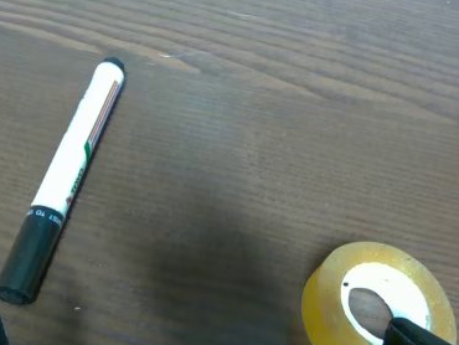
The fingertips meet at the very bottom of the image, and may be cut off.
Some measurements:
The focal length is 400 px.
[request] Please report the left/right offset of the marker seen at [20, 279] from the gripper. (in cm) Digits only. Positive means right.
[reply] -6.5
[request] Along the tool's pointing axis, how far past the tip is the marker (cm)? Digits only.
[reply] 5.5
